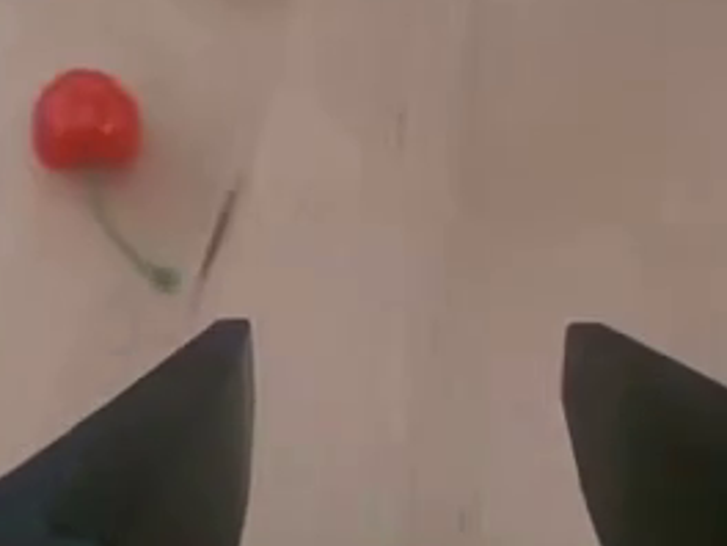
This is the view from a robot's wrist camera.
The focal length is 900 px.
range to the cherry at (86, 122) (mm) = 203
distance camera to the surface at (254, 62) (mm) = 231
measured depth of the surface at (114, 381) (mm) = 195
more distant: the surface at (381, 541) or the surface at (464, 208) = surface at (464, 208)
